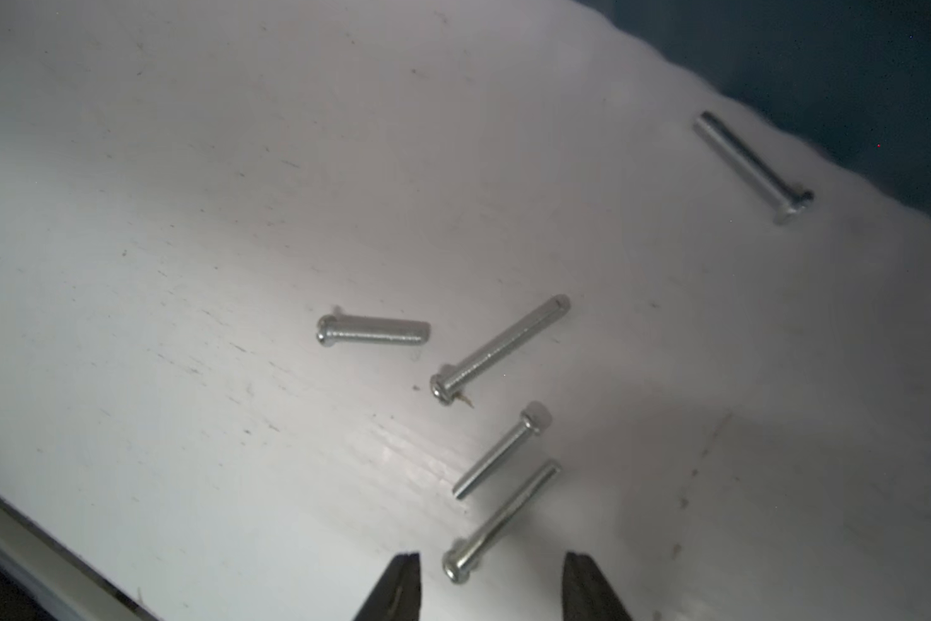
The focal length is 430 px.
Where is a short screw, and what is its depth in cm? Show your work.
Pixel: (532, 421)
Edges: (456, 497), (544, 409)
Apparent size = sqrt((544 - 456)**2 + (497 - 409)**2) = 124 px
True size ~ 3.6 cm
Depth = focal length * true size / apparent size = 430 * 3.6 / 124 = 12.5 cm
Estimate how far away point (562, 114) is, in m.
0.121
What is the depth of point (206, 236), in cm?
14.9
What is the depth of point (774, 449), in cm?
10.9
